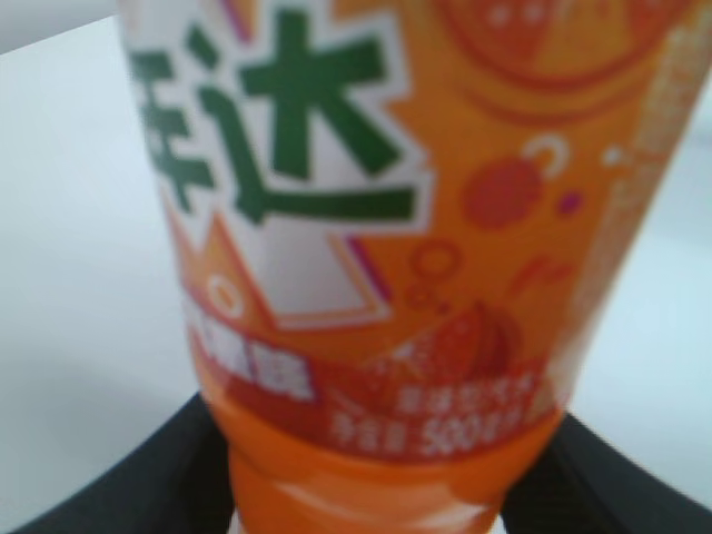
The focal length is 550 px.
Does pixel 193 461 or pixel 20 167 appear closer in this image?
pixel 193 461

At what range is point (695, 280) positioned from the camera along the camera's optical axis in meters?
0.232

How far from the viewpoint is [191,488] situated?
0.279ft

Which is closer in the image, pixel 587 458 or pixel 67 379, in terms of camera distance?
pixel 587 458

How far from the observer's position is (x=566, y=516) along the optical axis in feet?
0.262

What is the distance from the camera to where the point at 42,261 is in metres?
0.230

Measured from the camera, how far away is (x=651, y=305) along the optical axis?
22.1 centimetres

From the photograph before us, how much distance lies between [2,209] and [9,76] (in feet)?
0.546

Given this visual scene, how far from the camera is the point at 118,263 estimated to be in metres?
0.232

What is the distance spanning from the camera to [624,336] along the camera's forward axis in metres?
0.207

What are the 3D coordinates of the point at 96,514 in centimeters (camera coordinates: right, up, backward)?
(-3.3, -3.4, -7.0)

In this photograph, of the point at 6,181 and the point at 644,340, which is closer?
the point at 644,340

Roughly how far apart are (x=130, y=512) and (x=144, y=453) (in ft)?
0.051

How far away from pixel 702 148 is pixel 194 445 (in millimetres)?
336

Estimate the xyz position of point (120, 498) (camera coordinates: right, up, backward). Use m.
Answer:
(-0.032, -0.034, -0.074)

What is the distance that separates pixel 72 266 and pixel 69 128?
0.418 feet

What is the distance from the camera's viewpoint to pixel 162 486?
77 mm

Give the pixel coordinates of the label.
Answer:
[389,223]
